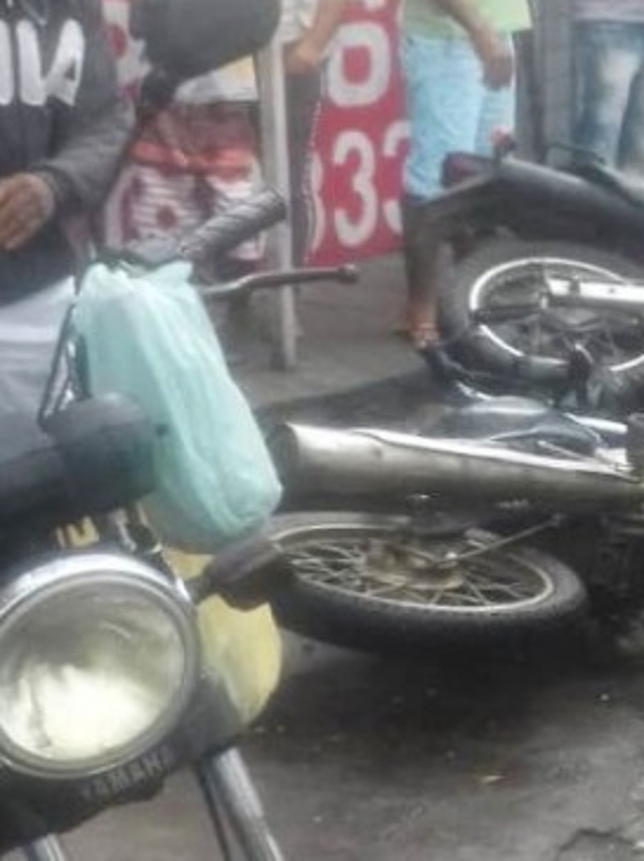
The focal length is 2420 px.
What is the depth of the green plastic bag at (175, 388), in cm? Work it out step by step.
Endpoints: (102, 263), (223, 546)
Real span: about 34.1 cm
Span in pixels = sqrt((223 - 102)^2 + (546 - 263)^2) = 308 px
Depth = focal length * real span / span in pixels = 2420 * 34.1 / 308 = 267.9 cm
